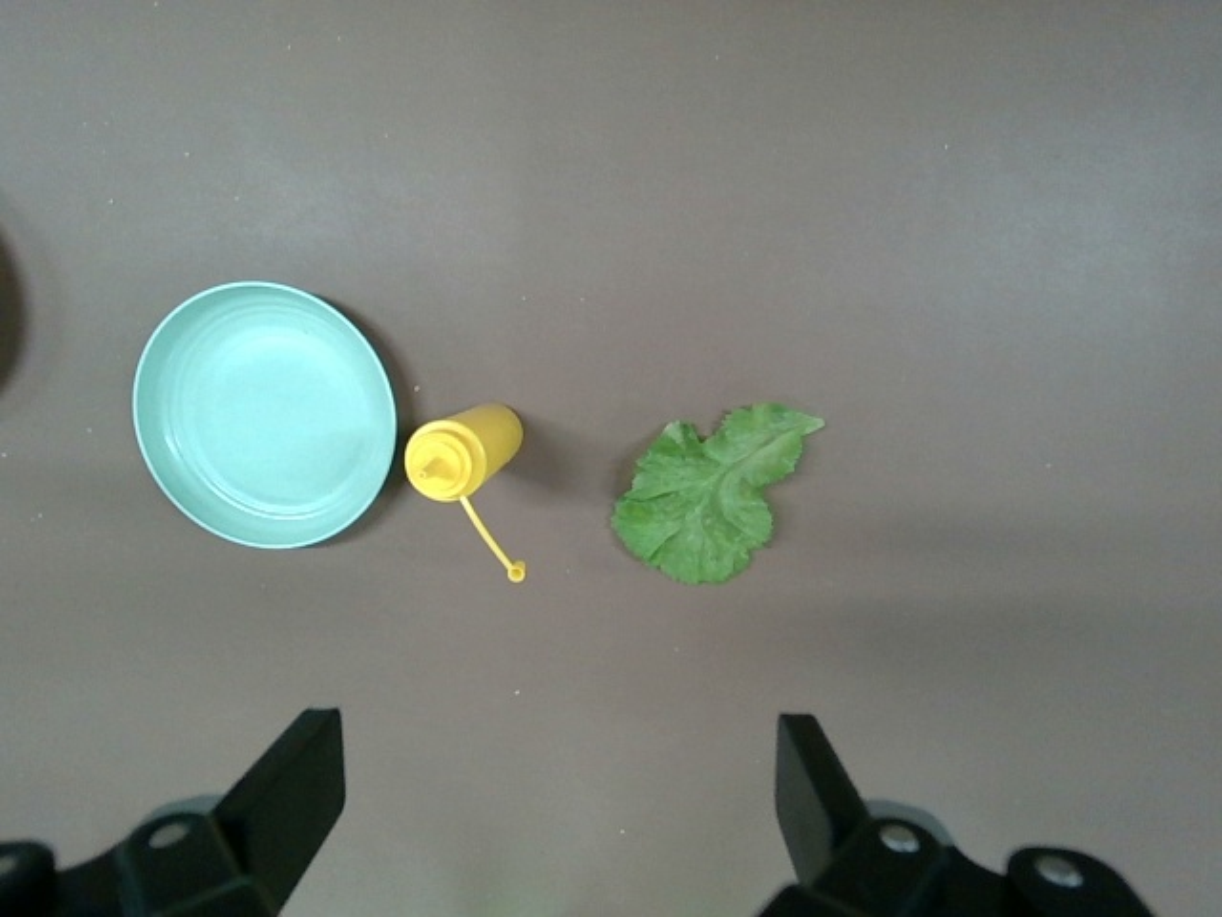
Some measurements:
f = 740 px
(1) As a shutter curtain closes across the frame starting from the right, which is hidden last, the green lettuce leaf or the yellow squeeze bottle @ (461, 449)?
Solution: The yellow squeeze bottle
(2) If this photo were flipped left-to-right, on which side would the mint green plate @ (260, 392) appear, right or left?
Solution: Right
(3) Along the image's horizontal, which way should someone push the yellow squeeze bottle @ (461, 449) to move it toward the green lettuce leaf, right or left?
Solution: Right
